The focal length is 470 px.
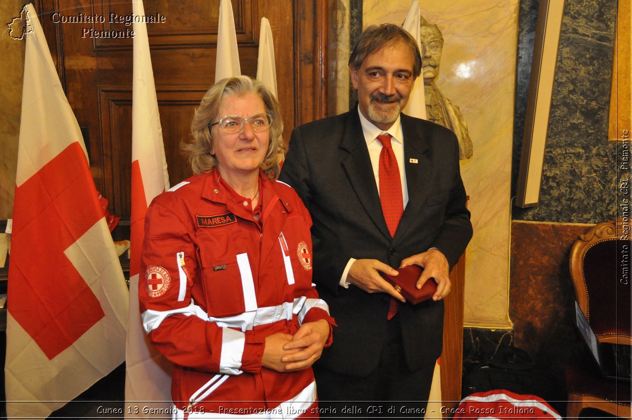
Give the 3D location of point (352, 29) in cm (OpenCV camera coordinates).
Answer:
(22, -111, 289)

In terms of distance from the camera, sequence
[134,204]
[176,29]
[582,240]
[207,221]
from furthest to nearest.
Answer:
[176,29] → [582,240] → [134,204] → [207,221]

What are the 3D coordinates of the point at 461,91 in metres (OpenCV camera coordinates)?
(0.88, -0.71, 2.83)

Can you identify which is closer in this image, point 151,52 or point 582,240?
point 582,240

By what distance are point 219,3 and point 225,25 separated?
2.70ft

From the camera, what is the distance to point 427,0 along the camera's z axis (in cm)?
278

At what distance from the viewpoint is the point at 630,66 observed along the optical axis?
8.77 feet

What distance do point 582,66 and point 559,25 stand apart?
1.16ft

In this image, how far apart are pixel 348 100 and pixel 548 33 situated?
1.15 meters

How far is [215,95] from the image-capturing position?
1510 millimetres

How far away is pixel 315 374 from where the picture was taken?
1801 mm

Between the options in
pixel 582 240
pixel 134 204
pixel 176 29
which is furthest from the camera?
pixel 176 29

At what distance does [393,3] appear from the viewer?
2.81 meters

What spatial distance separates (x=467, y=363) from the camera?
2.93m

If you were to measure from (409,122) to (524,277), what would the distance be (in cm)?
154

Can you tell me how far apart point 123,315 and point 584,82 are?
2774 millimetres

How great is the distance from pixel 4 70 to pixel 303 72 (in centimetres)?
181

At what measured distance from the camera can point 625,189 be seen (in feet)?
9.11

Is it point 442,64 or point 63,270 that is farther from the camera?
point 442,64

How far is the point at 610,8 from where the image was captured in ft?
8.71

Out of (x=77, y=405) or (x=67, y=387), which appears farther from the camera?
(x=77, y=405)

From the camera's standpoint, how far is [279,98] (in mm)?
2990

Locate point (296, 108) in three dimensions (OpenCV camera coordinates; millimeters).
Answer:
(-125, -634, 2961)
